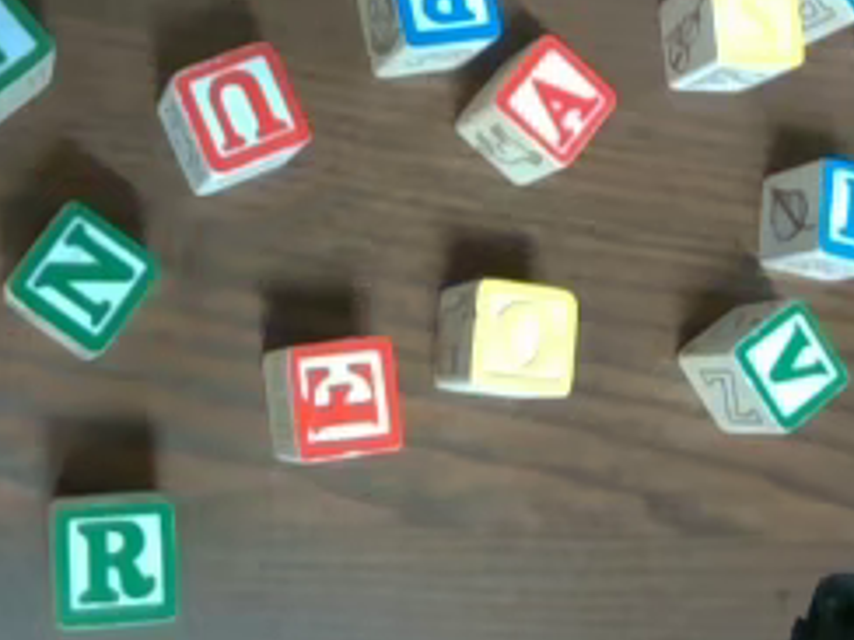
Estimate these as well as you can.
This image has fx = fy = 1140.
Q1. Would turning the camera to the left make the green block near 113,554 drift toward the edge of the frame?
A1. no

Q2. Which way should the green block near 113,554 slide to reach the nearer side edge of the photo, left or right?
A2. left

